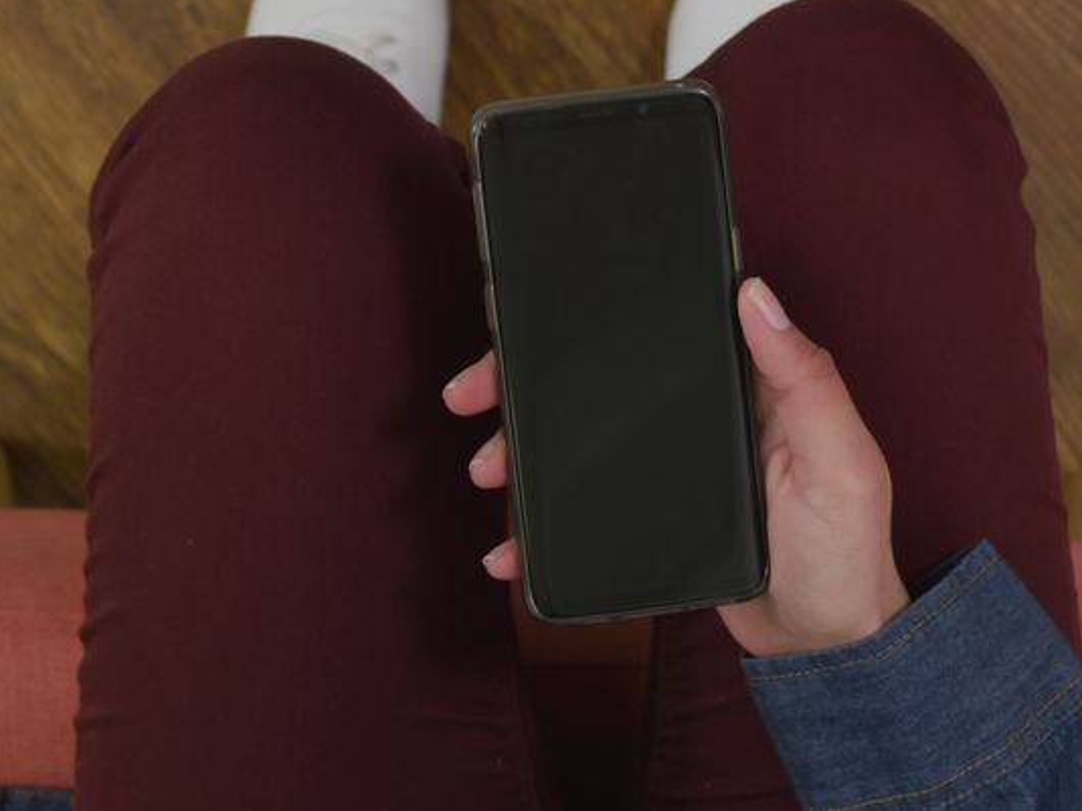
Operator: The smartphone width?
Robot: It's about 7.2cm across.
Operator: Please estimate the real-world length of the smartphone, taking its longest visible dimension.
Robot: 15.5cm.
Operator: Give me the depth of the smartphone.
Robot: Its depth is about 50.8cm.
